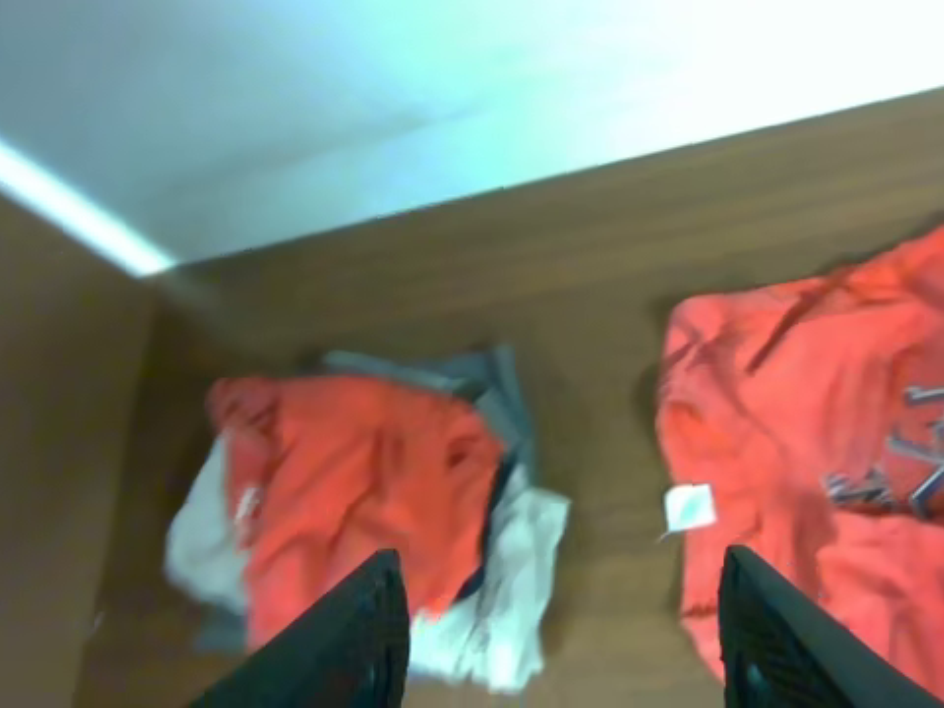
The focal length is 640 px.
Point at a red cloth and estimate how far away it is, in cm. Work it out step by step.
Position in the image: (362, 461)
Opposite edges: (233, 515), (495, 470)
Size in the image = √((495 − 233)² + (515 − 470)²) = 266 px
Physical size ≈ 21.0 cm
Depth = focal length × physical size / size in the image = 640 × 21.0 / 266 = 50.5 cm
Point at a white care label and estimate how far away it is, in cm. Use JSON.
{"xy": [687, 502], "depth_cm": 54.6}
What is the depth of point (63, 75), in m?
0.561
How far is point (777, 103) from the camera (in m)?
0.664
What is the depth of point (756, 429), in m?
0.545
